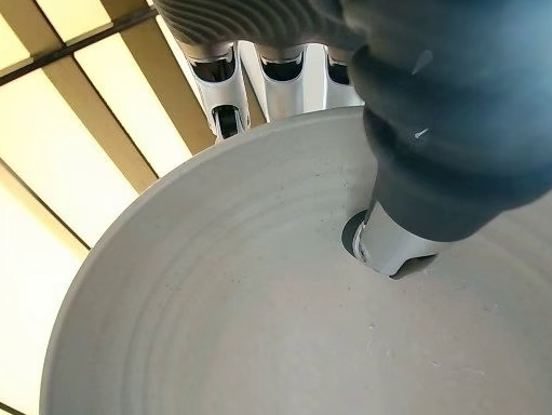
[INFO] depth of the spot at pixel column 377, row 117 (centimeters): 7.0
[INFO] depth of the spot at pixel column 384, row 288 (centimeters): 12.4
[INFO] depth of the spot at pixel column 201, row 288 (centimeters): 13.2
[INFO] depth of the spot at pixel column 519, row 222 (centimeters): 10.2
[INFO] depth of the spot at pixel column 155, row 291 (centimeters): 12.4
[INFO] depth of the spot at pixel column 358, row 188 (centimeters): 11.2
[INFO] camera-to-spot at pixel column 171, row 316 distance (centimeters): 13.0
